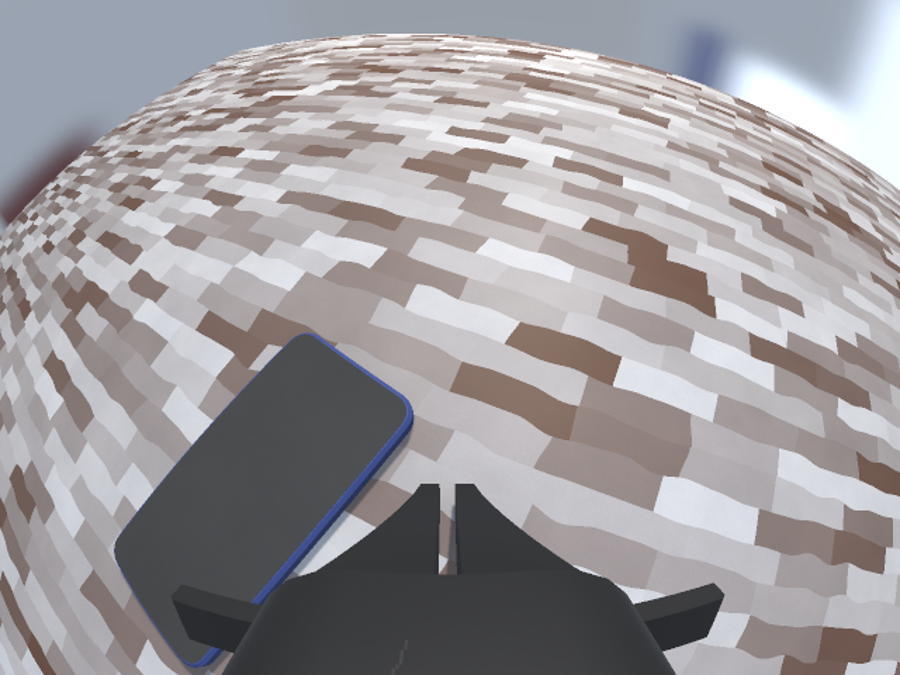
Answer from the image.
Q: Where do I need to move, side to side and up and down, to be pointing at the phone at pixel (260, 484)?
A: Move the gripper 7.1 centimeters to the left and 0.1 centimeters up.
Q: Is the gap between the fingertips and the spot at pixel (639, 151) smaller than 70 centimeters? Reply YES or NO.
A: YES.
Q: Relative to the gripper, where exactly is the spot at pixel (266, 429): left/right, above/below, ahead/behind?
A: The spot at pixel (266, 429) is 7.3 centimeters to the left, 1.9 centimeters up and 1.5 centimeters forward.
